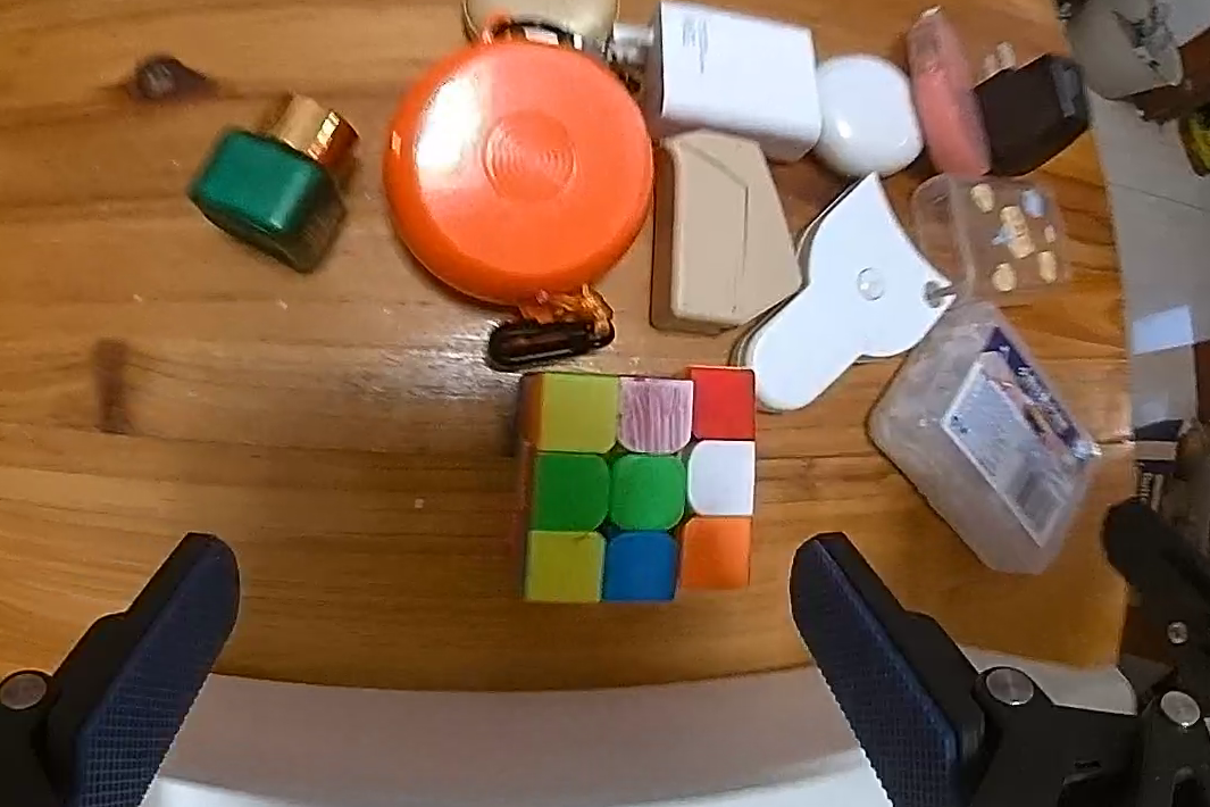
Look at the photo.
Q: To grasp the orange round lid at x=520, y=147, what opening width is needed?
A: 7.1 cm
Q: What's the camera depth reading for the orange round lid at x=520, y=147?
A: 17.6 cm
